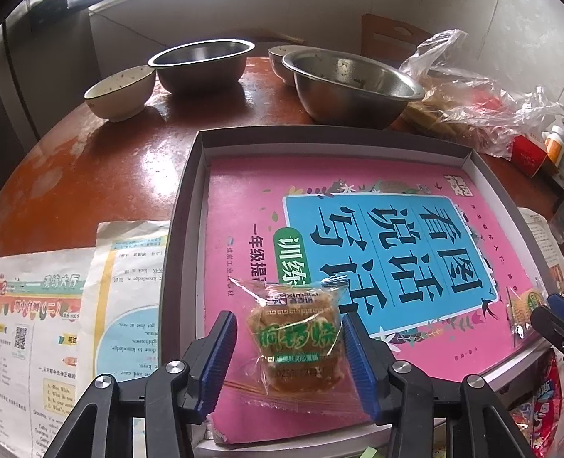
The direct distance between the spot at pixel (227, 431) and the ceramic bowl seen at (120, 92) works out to 36.3 centimeters.
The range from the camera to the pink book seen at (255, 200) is 19.2 centimeters.
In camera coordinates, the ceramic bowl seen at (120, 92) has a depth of 24.7 centimeters.
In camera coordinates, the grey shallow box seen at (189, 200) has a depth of 16.9 centimeters.
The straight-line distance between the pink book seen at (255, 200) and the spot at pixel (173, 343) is 11.8 centimeters.
